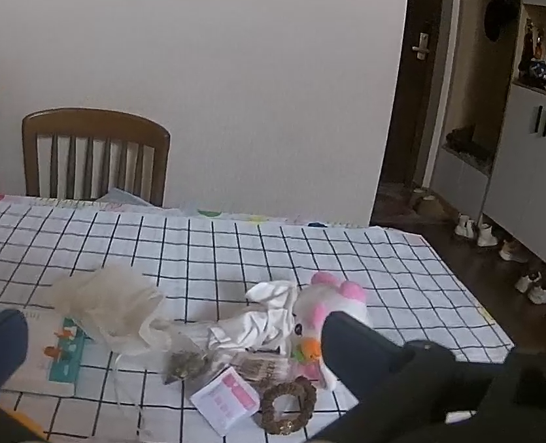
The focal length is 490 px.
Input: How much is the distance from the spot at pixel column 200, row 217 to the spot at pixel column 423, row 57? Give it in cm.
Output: 283 centimeters.
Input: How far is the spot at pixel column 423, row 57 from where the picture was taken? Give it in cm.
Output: 313 centimeters.
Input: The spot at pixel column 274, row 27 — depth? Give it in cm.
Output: 138 centimeters.
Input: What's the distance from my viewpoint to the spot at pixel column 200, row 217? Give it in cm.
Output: 82 centimeters.
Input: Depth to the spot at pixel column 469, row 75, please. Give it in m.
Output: 3.09 meters.
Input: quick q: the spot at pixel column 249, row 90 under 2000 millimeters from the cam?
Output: Yes.
